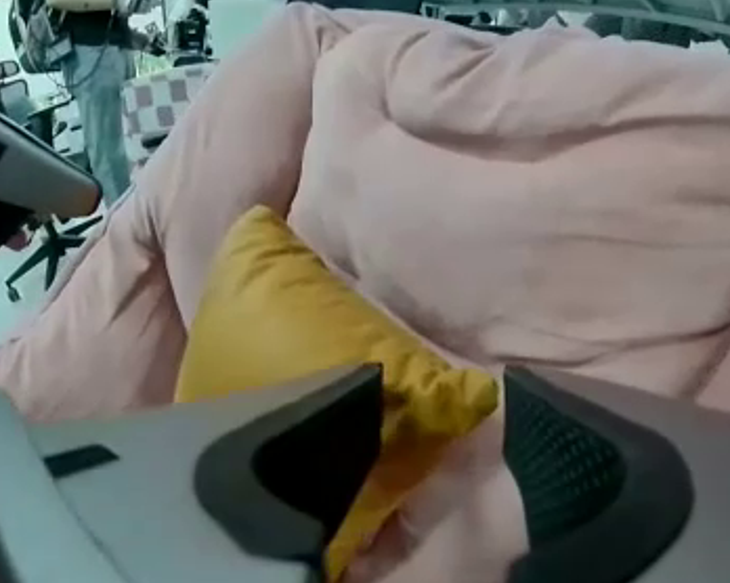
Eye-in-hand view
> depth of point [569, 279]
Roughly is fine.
Roughly 13 cm from the viewpoint.
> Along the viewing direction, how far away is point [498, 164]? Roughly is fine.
Looks like 14 cm.
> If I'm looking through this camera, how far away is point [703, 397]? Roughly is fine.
I'd estimate 10 cm.
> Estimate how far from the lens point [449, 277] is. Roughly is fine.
18 cm.
